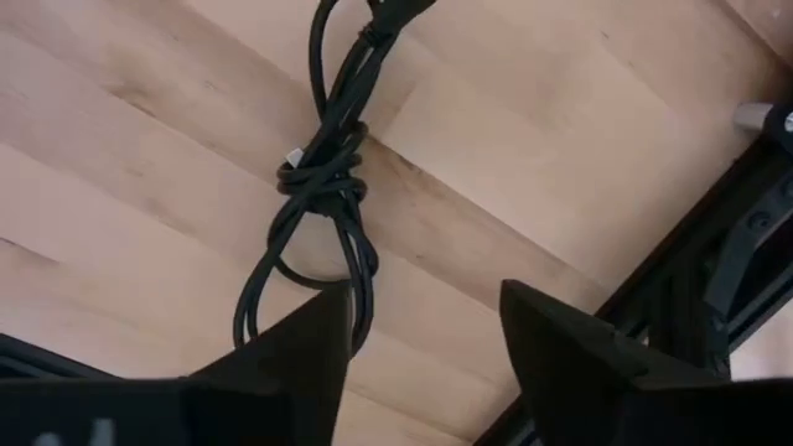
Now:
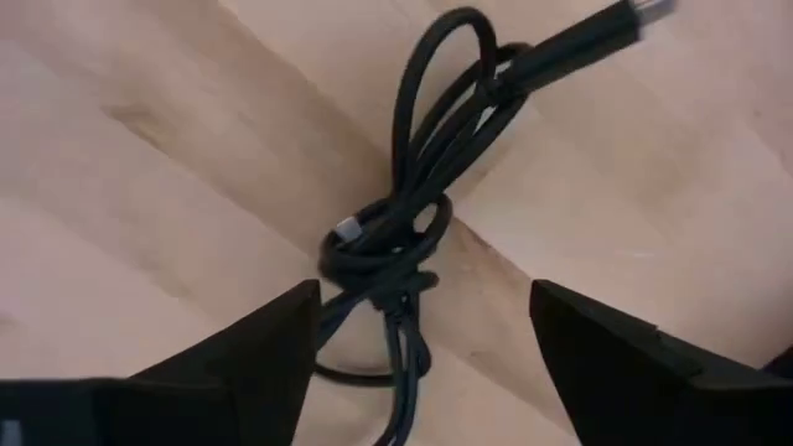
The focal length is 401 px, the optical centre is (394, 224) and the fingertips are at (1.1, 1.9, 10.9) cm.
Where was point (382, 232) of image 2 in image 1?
[312, 146]
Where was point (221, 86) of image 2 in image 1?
[190, 62]
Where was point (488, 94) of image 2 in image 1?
[364, 37]
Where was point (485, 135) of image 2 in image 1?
[369, 69]
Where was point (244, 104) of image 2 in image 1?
[209, 74]
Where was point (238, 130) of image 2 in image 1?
[208, 94]
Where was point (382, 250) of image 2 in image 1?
[316, 163]
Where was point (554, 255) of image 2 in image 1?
[469, 169]
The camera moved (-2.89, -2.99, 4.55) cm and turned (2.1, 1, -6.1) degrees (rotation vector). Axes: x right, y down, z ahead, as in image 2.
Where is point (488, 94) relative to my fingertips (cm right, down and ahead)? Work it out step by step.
In image 1: (364, 37)
Lens distortion: small
Corrected for the turn = (364, 37) rotated by (-2.1, -1, 6.1) degrees = (376, 52)
Disparity in x = 376 - 488 = -112 px
Pixels from centre = 376 - 394 = -18 px
Depth = (focal length * move right - pixels from centre * move ahead) / disparity = (401 * (-2.89) - (-18) * 4.55) / (-112) = (-1158.89 - (-81.9)) / (-112) = -1076.99 / (-112) = 9.6 cm
Right of the camera = (x - centre x) * depth / focal length = (488 - 394) * 9.6 / 401 = 2.3 cm
Down from the camera = (y - centre y) * depth / focal length = (94 - 224) * 9.6 / 401 = -3.1 cm
From the fingertips = (right, down, depth) - fingertips = (2.3, -3.1, 9.6) - (1.1, 1.9, 10.9) = (1.2, -5.0, -1.3) cm
Between the fingers? no
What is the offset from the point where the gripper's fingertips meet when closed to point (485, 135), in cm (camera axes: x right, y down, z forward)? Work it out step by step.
In image 1: (369, 69)
Lens distortion: small
Corrected for the turn = (369, 69) rotated by (-2.1, -1, 6.1) degrees = (378, 83)
Disparity in x = 378 - 485 = -107 px
Pixels from centre = 378 - 394 = -16 px
Depth = (focal length * move right - pixels from centre * move ahead) / disparity = (401 * (-2.89) - (-16) * 4.55) / (-107) = (-1158.89 - (-72.8)) / (-107) = -1086.09 / (-107) = 10.2 cm
Right of the camera = (x - centre x) * depth / focal length = (485 - 394) * 10.2 / 401 = 2.3 cm
Down from the camera = (y - centre y) * depth / focal length = (135 - 224) * 10.2 / 401 = -2.3 cm
From the fingertips = (right, down, depth) - fingertips = (2.3, -2.3, 10.2) - (1.1, 1.9, 10.9) = (1.2, -4.2, -0.7) cm
Between the fingers? no
